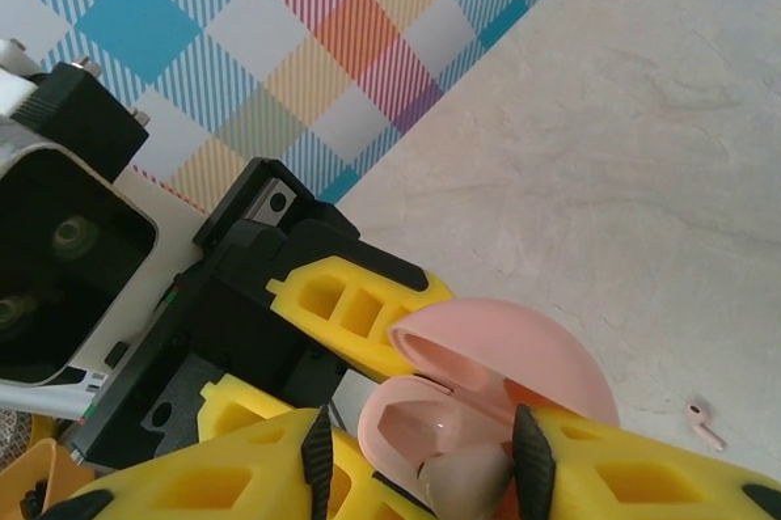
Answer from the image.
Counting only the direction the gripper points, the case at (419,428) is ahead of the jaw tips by 0.009 meters.
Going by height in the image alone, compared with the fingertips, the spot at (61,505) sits lower.
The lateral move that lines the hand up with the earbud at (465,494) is 0.008 meters right.
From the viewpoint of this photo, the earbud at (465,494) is 0.091 meters away.
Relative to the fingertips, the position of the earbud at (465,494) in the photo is lower.
